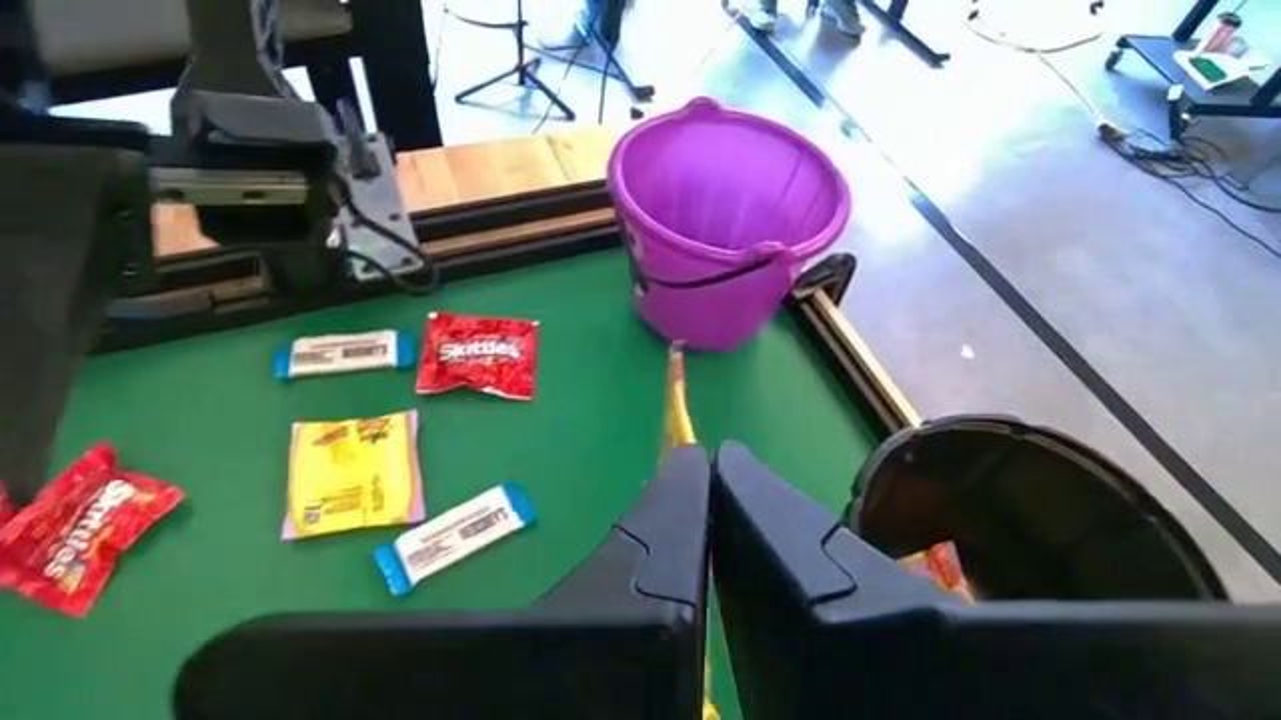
Q1. Looking at the picture, what's the actual width of the red packet at column 477, row 349?
A1. 82 mm

Q2. I'm about to grab the yellow packet at column 353, row 457. How wide is it?
A2. 77 mm

Q3. Find which of the red packet at column 477, row 349 and the yellow packet at column 353, row 457 lies farther from the camera.
A3. the red packet

